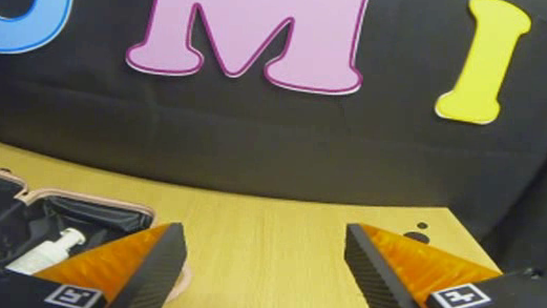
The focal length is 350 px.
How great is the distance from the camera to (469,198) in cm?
71.9

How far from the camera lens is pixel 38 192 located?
0.452 meters

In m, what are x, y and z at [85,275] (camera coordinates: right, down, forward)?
(-0.063, 0.050, 0.095)

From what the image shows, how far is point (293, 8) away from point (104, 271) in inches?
18.04

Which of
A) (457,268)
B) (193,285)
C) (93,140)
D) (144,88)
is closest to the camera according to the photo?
(457,268)

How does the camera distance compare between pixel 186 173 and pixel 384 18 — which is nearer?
pixel 384 18

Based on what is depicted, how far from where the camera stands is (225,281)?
46.4cm

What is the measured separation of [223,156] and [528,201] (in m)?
0.874

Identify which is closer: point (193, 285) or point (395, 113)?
point (193, 285)

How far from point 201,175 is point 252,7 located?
36.4 centimetres

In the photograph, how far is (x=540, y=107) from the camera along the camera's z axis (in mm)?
585

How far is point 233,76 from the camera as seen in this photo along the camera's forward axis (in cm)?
49.7

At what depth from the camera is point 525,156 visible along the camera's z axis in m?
0.662

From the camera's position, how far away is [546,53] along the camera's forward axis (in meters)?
0.513

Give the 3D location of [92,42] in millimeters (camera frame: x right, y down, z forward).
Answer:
(-293, -194, 452)

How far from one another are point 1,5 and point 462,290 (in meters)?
0.711

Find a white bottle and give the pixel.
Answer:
(47, 250)

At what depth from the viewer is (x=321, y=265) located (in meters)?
0.532
